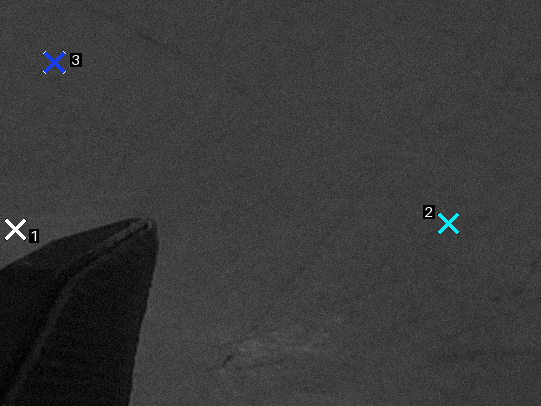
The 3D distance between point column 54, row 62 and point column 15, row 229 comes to 0.064m.
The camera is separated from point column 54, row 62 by 0.222m.
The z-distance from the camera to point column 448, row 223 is 0.170m.
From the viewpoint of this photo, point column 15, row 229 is 0.176m away.
